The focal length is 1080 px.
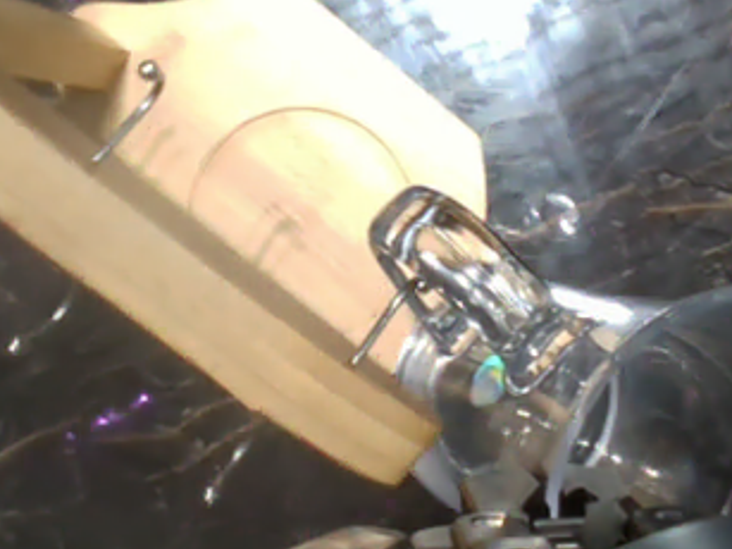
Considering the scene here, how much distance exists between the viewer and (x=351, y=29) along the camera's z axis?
1.466 ft

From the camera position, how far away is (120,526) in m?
0.48

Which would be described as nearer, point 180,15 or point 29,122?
point 29,122

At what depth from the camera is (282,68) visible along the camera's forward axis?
1.468 feet

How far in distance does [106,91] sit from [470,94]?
0.503ft

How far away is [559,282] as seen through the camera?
45.0 centimetres

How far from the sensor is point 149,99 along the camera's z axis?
453mm

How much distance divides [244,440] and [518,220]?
0.15 metres

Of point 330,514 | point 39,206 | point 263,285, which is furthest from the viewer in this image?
point 330,514

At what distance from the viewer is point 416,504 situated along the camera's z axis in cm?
46.5

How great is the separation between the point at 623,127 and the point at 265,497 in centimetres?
21.9

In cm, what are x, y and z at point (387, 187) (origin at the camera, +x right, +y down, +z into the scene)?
(0.9, -3.6, 44.8)

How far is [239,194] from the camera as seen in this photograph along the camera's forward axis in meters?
0.45

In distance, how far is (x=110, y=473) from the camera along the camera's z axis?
18.83 inches

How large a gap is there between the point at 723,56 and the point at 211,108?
210mm

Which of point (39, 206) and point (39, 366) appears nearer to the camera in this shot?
point (39, 206)

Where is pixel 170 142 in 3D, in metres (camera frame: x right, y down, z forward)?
(-0.083, -0.056, 0.454)

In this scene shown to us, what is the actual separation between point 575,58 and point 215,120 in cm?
15.1

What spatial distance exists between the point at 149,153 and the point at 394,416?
24.1cm

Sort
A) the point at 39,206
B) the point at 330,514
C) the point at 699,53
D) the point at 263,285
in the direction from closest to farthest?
1. the point at 39,206
2. the point at 263,285
3. the point at 699,53
4. the point at 330,514

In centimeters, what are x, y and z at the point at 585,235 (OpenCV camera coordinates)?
(9.1, -1.6, 44.7)

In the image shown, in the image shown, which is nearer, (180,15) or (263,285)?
(263,285)

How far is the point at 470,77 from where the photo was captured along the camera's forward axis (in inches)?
17.51
